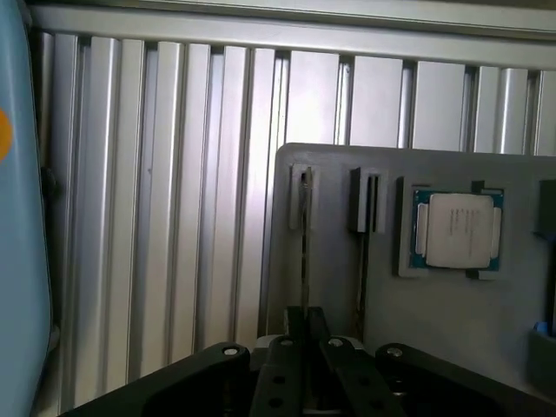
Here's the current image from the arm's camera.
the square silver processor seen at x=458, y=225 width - 0.049m
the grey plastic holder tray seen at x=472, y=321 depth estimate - 0.208m
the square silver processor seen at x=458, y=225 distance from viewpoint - 0.192m
